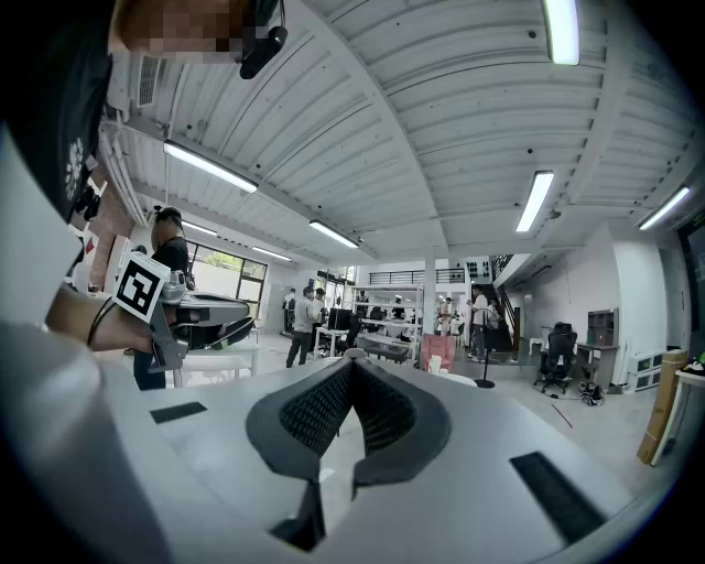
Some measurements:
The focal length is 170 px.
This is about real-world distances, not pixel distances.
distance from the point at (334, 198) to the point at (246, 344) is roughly 2.34 m
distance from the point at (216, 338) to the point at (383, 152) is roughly 2.08 m
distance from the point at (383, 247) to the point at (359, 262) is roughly 1.11 m
